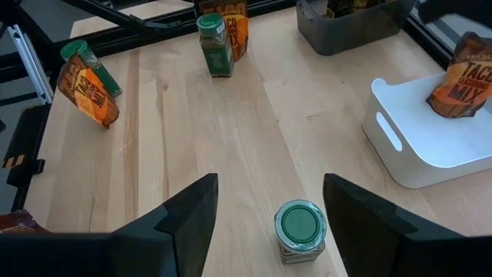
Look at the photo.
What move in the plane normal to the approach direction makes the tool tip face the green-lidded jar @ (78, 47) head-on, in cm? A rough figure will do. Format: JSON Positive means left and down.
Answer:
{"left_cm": 29, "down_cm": -5}
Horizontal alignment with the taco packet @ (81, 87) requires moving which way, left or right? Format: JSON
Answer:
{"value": "left"}
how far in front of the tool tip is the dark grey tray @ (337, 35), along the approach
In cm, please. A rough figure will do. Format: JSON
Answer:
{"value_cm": 37}
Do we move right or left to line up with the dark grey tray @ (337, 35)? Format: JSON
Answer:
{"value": "right"}
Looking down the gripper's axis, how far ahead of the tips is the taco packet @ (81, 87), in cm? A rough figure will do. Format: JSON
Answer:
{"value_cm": 30}
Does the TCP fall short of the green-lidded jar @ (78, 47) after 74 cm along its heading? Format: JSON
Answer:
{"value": false}
